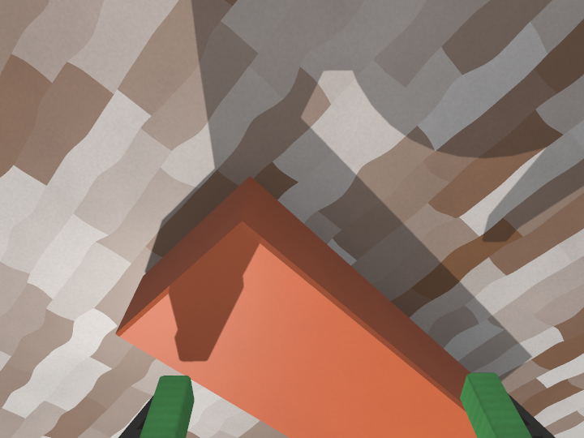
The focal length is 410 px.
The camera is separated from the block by 0.105m.
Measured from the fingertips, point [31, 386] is 0.121m away.
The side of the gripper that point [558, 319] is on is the right.
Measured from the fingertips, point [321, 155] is 0.061m away.
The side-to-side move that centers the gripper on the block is 0.009m left.
